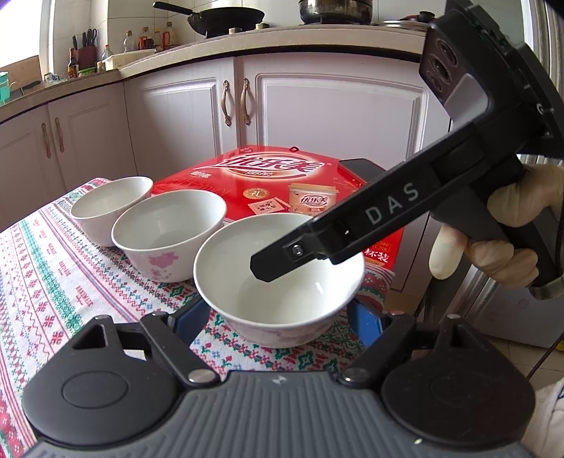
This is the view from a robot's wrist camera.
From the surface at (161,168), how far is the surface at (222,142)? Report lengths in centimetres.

40.0cm.

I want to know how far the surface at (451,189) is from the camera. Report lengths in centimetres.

7.5cm.

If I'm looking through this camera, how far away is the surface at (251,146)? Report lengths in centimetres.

63.2cm.

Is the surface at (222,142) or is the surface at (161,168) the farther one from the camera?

The surface at (161,168).

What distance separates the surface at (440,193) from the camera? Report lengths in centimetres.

7.6cm.

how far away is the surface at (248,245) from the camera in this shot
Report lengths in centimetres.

19.2cm.

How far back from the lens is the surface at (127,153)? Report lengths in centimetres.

103.1cm.

